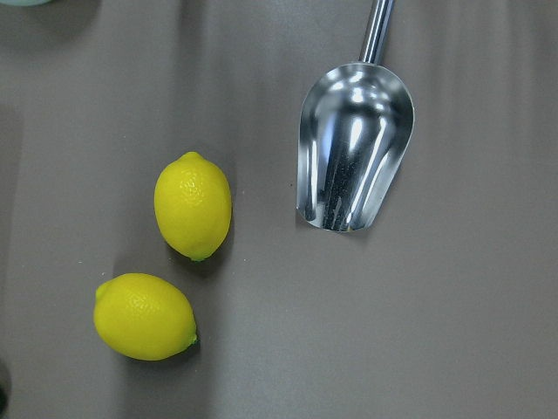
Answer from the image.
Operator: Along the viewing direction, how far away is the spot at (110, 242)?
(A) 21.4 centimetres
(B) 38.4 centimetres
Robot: B
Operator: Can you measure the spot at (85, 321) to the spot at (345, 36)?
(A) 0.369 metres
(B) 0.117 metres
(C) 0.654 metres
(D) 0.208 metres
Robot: A
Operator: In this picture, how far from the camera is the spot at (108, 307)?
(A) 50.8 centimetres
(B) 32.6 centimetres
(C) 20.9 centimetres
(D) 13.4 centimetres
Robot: B
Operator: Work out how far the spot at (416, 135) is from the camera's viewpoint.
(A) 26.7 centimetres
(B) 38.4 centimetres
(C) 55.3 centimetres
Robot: B
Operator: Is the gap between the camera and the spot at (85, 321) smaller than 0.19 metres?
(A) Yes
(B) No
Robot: B
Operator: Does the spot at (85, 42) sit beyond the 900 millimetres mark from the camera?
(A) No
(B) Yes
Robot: A
